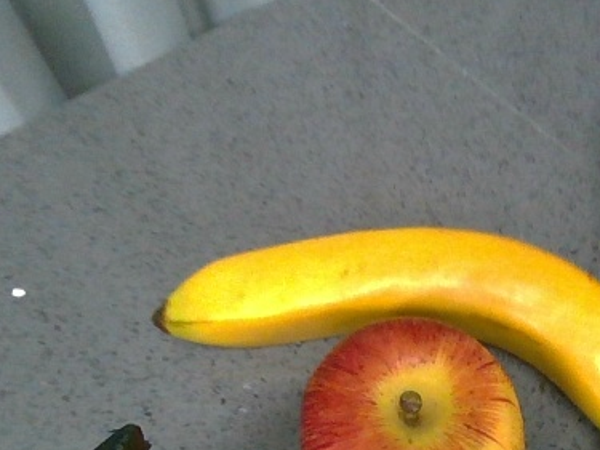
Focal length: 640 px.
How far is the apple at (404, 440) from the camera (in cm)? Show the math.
Physical span: about 6.1 cm
Edges: (301, 440), (524, 440)
Span in the image = 524 - 301 = 223 px
Depth = focal length * physical span / span in the image = 640 * 6.1 / 223 = 17.5 cm
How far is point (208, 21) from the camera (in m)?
0.39
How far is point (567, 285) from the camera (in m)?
0.22
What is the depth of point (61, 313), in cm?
27.4
